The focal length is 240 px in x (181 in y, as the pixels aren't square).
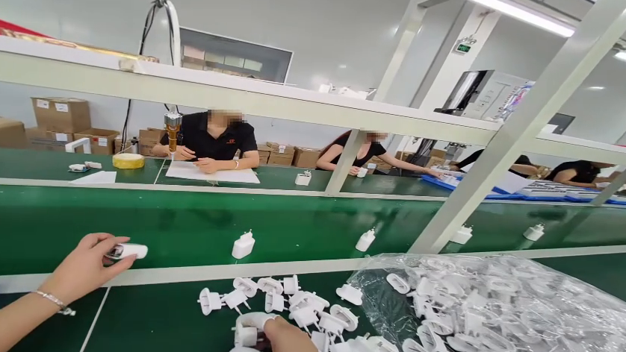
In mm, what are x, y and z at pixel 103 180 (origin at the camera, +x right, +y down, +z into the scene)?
(-725, 22, 690)

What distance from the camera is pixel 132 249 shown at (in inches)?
13.21

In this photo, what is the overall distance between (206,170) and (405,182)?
1.606 meters

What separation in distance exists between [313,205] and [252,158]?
0.414 metres

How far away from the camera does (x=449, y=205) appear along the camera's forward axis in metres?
0.620

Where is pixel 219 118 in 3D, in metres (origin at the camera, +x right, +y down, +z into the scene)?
(-0.489, -0.399, 1.163)

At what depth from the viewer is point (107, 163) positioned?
40.28 inches

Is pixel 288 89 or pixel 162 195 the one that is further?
pixel 162 195

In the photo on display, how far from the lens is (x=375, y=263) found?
512mm

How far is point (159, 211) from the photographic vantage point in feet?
3.140

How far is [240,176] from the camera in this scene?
1.016m

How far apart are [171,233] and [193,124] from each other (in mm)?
674

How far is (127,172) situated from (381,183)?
1.725m

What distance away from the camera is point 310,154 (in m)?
3.961

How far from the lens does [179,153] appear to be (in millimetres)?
895

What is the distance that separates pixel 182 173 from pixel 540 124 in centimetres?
98.0

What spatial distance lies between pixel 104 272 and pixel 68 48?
0.385 m

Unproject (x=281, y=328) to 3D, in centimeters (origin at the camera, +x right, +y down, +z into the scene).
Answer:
(-3.9, 24.3, 28.7)

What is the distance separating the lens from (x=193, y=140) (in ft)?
3.501
